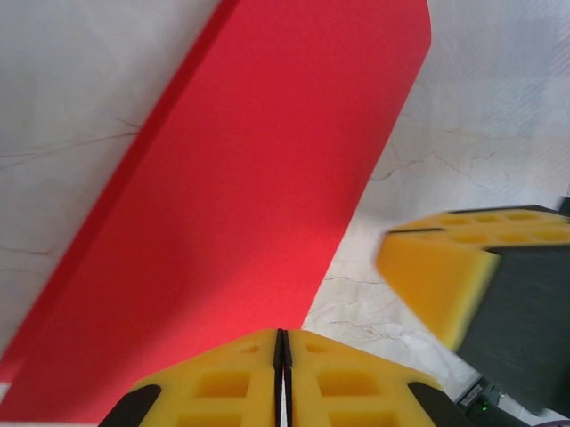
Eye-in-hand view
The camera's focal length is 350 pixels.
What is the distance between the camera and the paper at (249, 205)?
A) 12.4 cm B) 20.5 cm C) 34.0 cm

A

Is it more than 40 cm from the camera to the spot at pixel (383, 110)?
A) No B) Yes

A

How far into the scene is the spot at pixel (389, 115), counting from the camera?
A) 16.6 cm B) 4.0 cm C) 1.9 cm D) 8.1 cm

A

